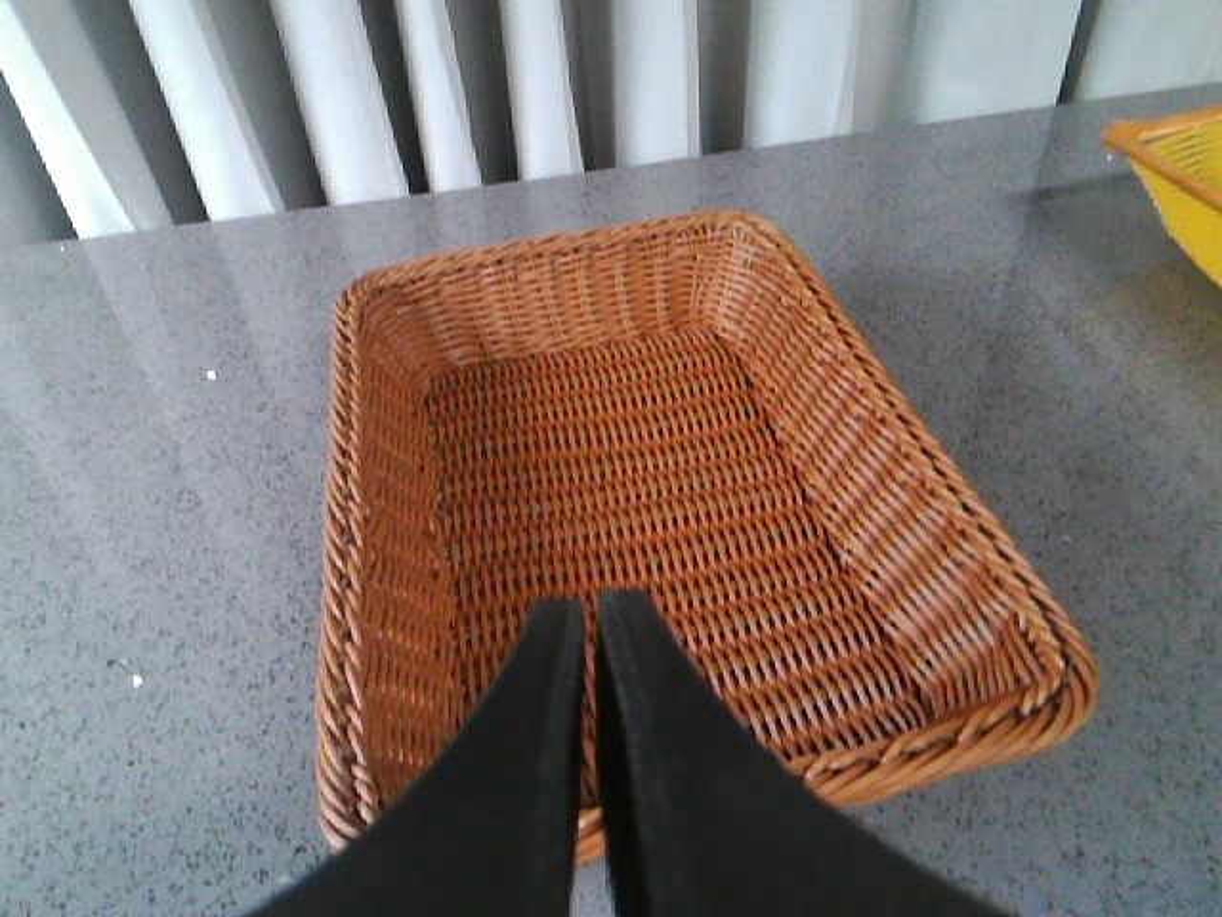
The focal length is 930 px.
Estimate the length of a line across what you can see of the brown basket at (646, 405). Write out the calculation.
Actual span ≈ 24.4 cm
Opposite edges: (328, 546), (973, 491)
Apparent span = √((973 - 328)² + (546 - 491)²) = 647 px
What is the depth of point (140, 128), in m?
0.671
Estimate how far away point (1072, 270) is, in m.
0.587
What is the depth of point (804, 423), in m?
0.447
